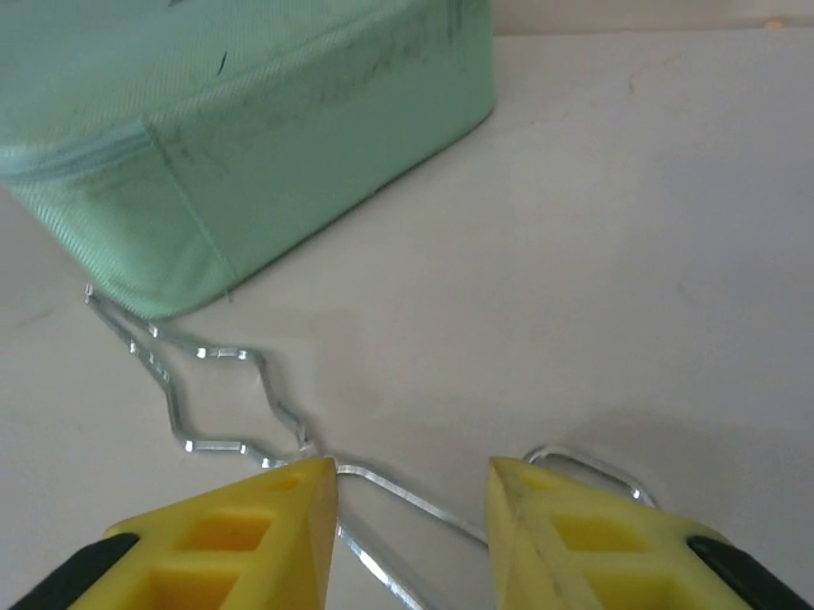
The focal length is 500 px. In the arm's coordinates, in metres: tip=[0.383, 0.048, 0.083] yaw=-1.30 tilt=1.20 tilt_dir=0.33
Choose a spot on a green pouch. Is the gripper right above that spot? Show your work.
Green pouch: pixel (255, 128)
Where the gripper would land: (441, 573)
Gap right in the picture ≈ -0.065 m
Gap up in the picture ≈ 0.148 m
Picture right, in the arm's axes = (cos(yaw), sin(yaw)) = (cos(-1.30), sin(-1.30)) = (0.267, -0.964)
Picture up, in the arm's axes = (-sin(yaw), cos(yaw)) = (0.964, 0.267)
Move = gap right · picture right + gap up · picture up = -0.065 · (0.267, -0.964) + 0.148 · (0.964, 0.267) = (0.125, 0.102) m
Target = tip + move = (0.383, 0.048) + (0.125, 0.102) = (0.508, 0.150) m
Distance to move = √(0.125² + 0.102²) = 0.161 m
Lined up (within 0.02 m)? 0.161 ≥ 0.02, so no
